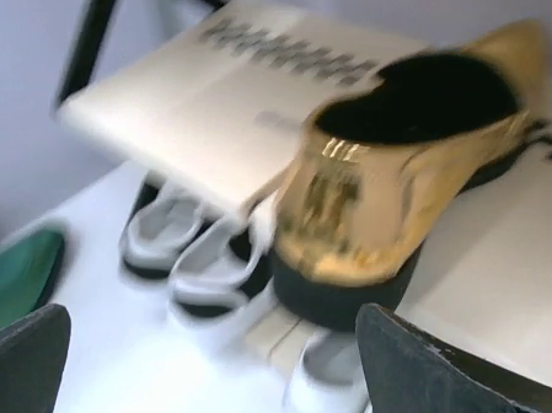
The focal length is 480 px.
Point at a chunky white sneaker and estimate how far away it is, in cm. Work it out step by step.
Pixel: (220, 278)
Endpoints: (186, 250), (253, 324)
Size in pixels = √((253 − 186)² + (324 − 250)²) = 100 px
True size ≈ 9.9 cm
Distance = focal length × true size ÷ size in pixels = 480 × 9.9 ÷ 100 = 47.5 cm
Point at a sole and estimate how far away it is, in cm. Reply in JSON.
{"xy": [330, 306], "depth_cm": 23.1}
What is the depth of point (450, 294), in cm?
25.8
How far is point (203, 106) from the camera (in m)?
0.405
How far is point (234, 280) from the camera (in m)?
0.443
